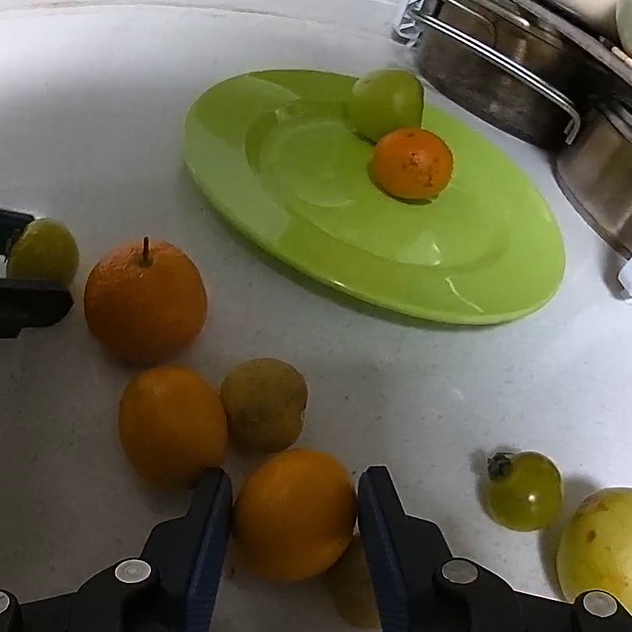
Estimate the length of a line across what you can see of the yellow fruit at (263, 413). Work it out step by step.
Actual size ≈ 2.8 cm
Edge pixels: (263, 358), (263, 451)
Apparent size = 451 − 358 = 93 px
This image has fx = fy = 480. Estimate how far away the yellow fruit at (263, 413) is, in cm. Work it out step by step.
Depth = focal length × actual size ÷ apparent size = 480 × 2.8 ÷ 93 = 14.5 cm
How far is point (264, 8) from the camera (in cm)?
42.1
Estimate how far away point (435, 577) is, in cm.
7.2
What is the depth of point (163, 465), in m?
0.122
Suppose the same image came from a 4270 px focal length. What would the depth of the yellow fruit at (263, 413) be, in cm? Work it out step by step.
Depth = focal length × actual size ÷ apparent size = 4270 × 2.8 ÷ 93 = 128.6 cm
